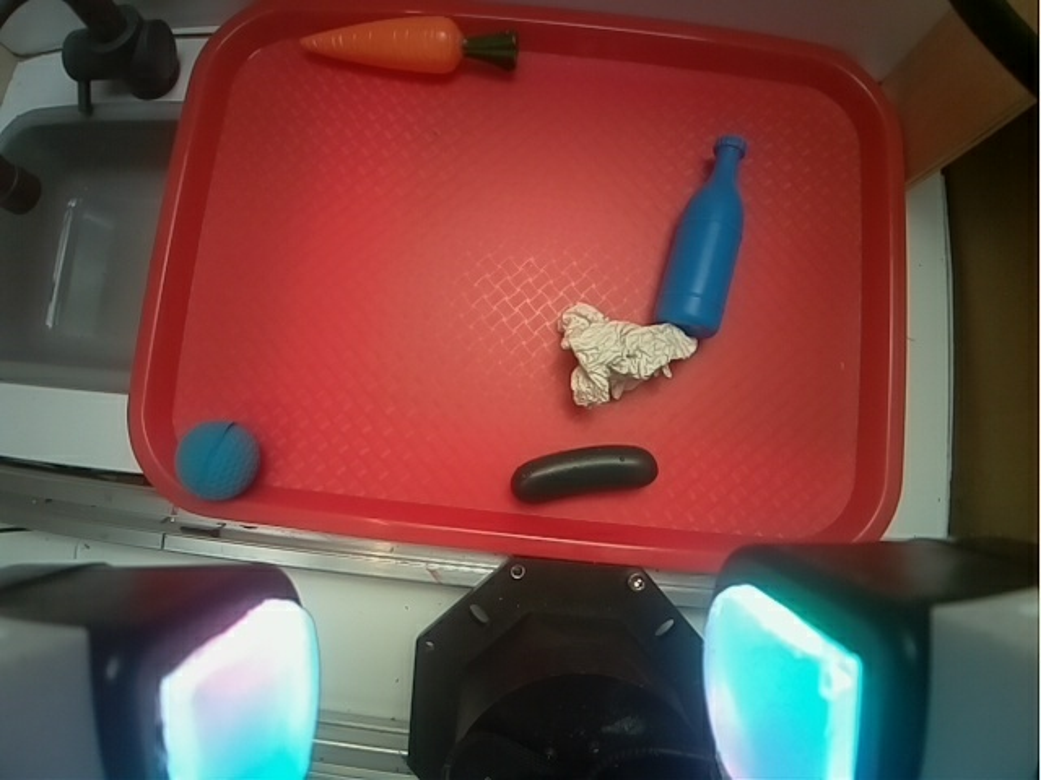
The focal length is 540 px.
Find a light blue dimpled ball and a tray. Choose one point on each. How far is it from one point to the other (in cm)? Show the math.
Light blue dimpled ball: pixel (218, 459), depth ≈ 25.9 cm
Tray: pixel (407, 246), depth ≈ 29.7 cm
Offset in the image plane ≈ 14.4 cm
Depth offset = 29.7 − 25.9 = 3.8 cm
Distance = √(offset in the image plane² + depth offset²) = √(14.4² + 3.8²) = 14.9 cm
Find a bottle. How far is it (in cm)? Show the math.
Pixel: (706, 249)
Edge pixels: (677, 226), (740, 243)
Size in the image = √((740 − 677)² + (243 − 226)²) = 65 px
True size ≈ 3.3 cm
Depth = focal length × true size ÷ size in the image = 540 × 3.3 ÷ 65 = 27.4 cm
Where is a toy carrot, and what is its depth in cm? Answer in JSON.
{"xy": [407, 46], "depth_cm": 29.3}
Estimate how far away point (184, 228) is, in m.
0.29
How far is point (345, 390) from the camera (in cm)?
29.0
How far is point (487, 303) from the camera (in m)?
0.29
